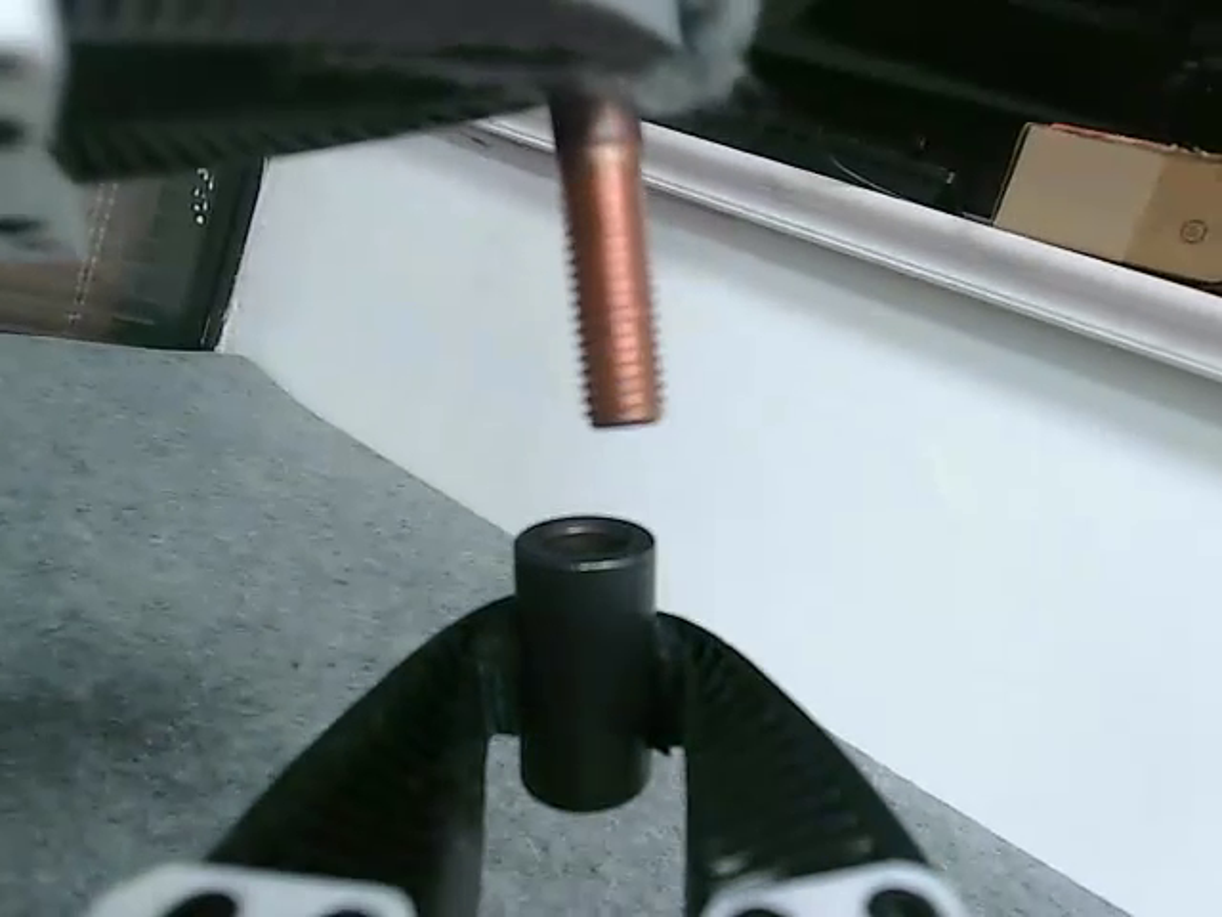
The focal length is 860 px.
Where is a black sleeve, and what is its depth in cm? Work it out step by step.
Position in the image: (587, 652)
Opposite edges: (585, 516), (593, 810)
Size in the image = √((593 - 585)² + (810 - 516)²) = 294 px
Real size ≈ 4.0 cm
Distance from the camera = focal length × real size / size in the image = 860 × 4.0 / 294 = 11.7 cm
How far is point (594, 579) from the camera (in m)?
0.111
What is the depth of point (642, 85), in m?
0.101
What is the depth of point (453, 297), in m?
0.609
